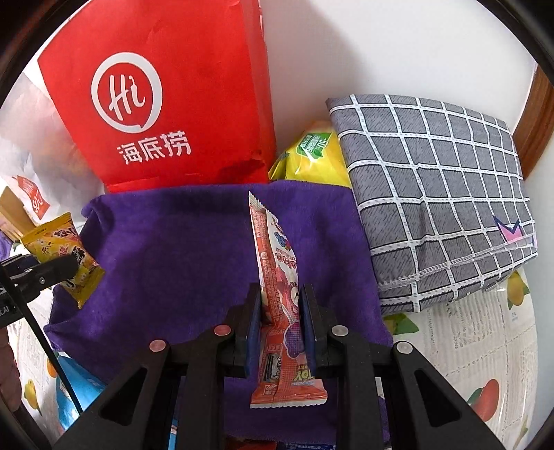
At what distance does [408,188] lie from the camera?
169 millimetres

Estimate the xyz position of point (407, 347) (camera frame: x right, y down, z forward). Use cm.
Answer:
(4.8, 4.2, 6.3)

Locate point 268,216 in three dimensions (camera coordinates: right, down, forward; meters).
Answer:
(-0.008, -0.011, 0.126)

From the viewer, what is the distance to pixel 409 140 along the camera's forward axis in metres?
0.18

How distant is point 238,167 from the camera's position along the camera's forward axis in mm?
190

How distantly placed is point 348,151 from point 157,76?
179 millimetres

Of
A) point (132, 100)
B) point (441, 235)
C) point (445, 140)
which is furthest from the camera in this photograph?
point (445, 140)

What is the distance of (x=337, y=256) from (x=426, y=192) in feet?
0.37

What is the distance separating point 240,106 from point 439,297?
0.709 feet

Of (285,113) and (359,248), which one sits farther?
(285,113)

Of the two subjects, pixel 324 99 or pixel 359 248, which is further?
pixel 324 99

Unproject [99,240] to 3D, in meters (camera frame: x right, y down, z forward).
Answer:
(-0.242, 0.006, 0.207)

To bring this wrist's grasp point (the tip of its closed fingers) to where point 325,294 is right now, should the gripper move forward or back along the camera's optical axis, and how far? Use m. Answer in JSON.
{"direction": "forward", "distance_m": 0.027}

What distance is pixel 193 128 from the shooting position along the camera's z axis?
152 millimetres

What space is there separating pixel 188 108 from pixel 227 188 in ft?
0.29

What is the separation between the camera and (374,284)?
0.14 m

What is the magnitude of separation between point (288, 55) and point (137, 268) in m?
0.29

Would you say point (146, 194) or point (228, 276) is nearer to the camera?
point (228, 276)

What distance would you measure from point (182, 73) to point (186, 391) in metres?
0.18

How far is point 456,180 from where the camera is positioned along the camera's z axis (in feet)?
0.58

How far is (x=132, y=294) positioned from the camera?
0.574 ft

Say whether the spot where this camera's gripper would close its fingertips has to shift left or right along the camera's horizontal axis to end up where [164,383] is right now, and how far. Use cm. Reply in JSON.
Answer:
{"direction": "left", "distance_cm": 4.0}

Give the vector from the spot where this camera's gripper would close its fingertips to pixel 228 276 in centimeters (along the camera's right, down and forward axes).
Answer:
(-4.8, -0.1, 5.2)

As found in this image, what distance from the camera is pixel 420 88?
0.18 m

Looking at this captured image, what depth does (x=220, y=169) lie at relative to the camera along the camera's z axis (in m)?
0.19

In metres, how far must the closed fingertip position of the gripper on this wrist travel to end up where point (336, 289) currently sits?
0.05

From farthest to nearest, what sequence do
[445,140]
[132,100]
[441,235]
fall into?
[445,140]
[441,235]
[132,100]
